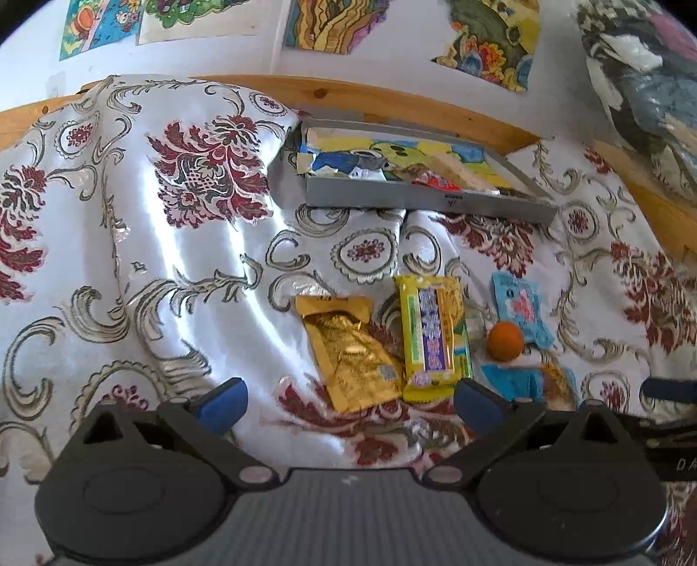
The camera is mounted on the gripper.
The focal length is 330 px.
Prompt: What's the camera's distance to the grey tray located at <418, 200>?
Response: Roughly 34.9 cm.

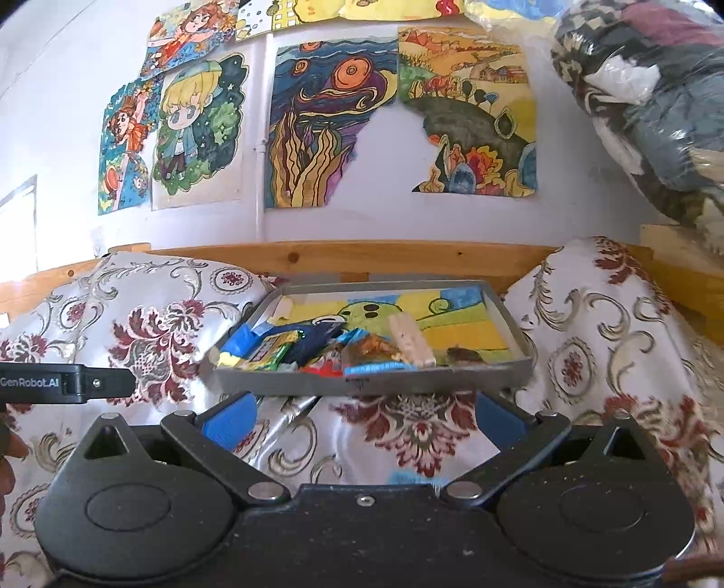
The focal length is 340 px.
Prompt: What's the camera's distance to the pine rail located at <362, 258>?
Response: Roughly 57.0 cm.

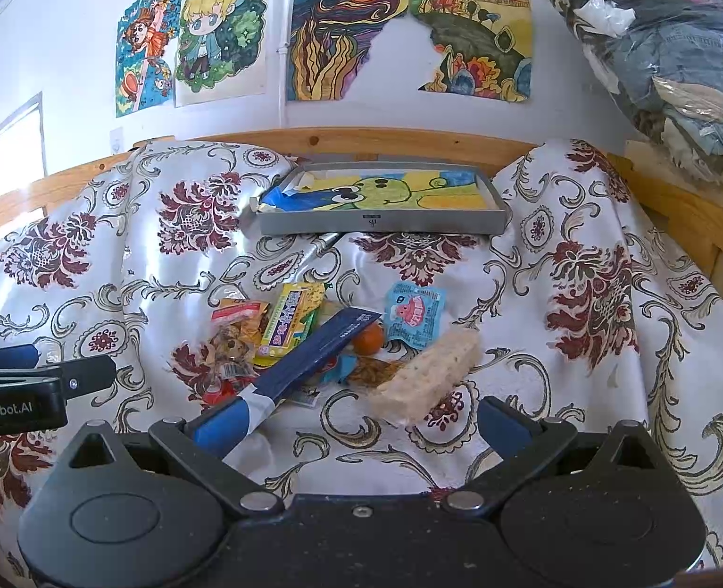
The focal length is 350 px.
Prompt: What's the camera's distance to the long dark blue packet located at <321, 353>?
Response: Roughly 29.7 cm.

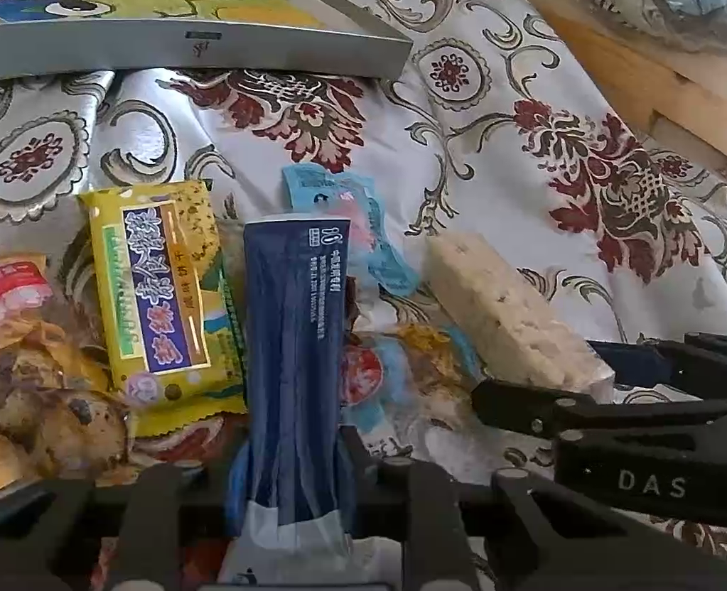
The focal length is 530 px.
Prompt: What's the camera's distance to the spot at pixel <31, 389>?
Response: Roughly 13.3 cm.

